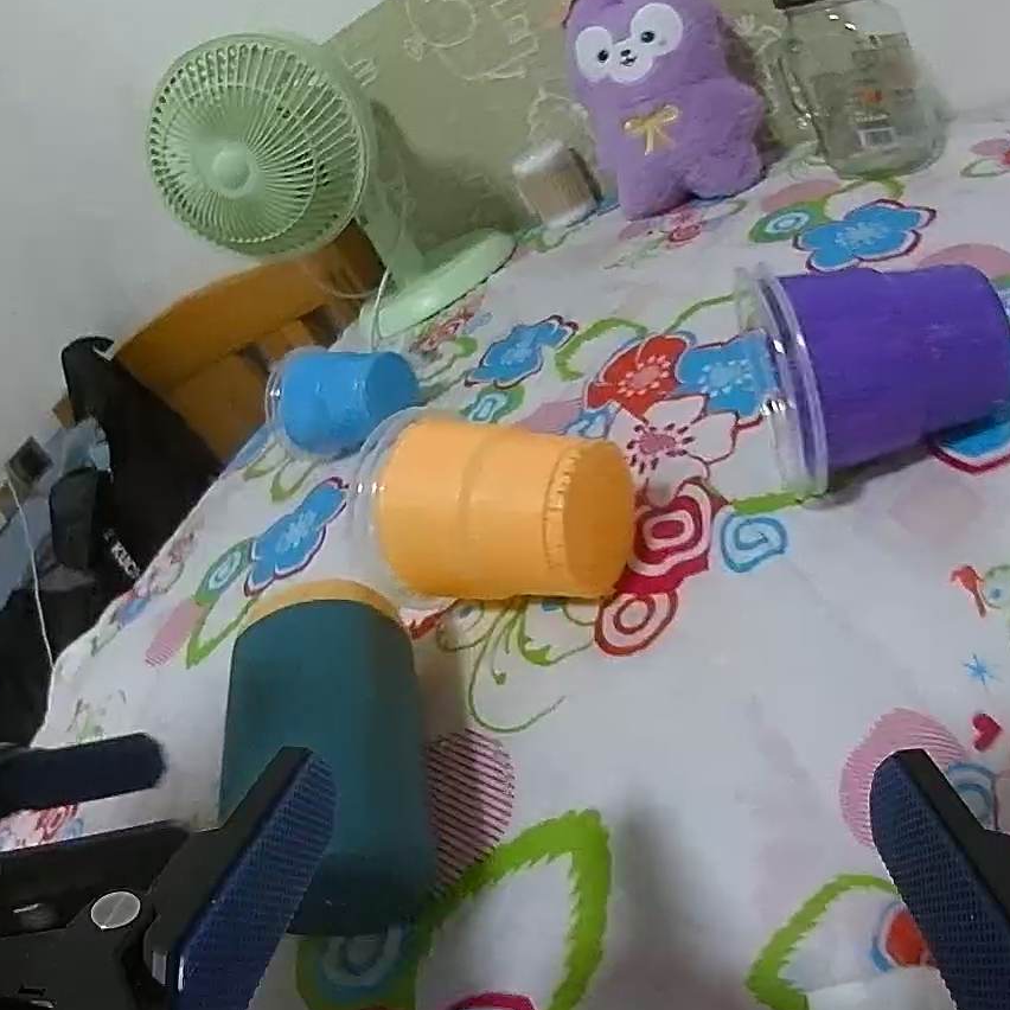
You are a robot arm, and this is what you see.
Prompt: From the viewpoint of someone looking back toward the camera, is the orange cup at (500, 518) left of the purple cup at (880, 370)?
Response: no

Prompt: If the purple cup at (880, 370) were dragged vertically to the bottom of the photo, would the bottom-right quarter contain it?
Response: yes

